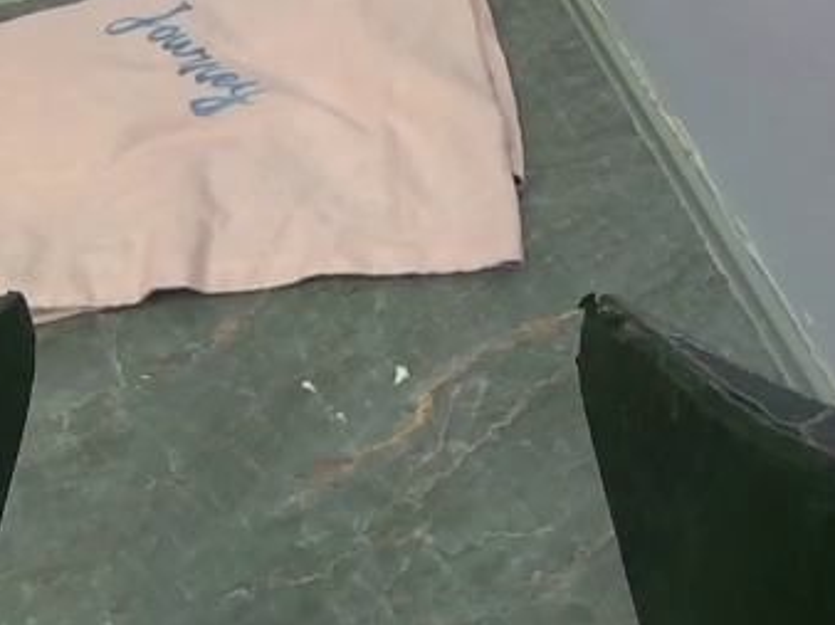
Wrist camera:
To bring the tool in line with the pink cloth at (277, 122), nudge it left.
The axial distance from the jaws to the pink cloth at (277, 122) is 0.33m.
